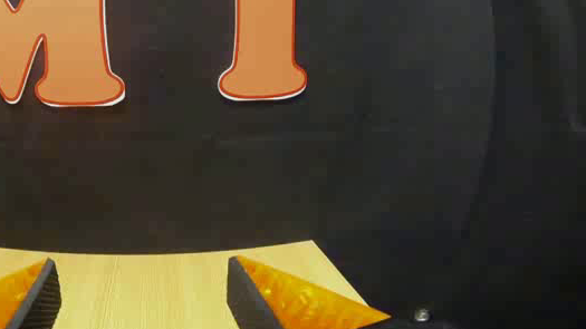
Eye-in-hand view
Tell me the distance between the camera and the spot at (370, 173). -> 798 mm
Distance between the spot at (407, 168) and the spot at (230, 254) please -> 449 mm
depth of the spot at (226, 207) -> 708 mm
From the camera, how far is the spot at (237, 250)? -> 767 mm
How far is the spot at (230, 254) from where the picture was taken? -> 747 mm
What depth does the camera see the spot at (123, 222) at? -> 646 mm
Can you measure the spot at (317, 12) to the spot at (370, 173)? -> 393 mm
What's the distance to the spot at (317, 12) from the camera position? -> 601 mm
